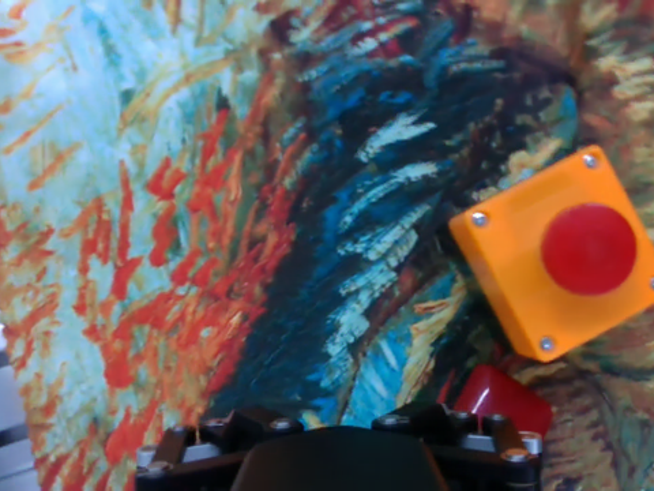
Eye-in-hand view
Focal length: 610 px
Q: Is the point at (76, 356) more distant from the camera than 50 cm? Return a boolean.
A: false
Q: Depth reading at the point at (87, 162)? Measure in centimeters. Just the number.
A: 34.0
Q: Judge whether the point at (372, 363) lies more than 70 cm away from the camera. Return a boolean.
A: false
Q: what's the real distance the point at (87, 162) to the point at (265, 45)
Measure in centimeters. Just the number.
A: 11.7
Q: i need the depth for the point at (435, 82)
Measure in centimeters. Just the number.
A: 34.8
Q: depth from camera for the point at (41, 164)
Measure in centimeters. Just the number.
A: 33.9
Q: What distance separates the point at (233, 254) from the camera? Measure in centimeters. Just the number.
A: 33.8
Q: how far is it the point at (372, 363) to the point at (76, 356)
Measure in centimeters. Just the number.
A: 15.9
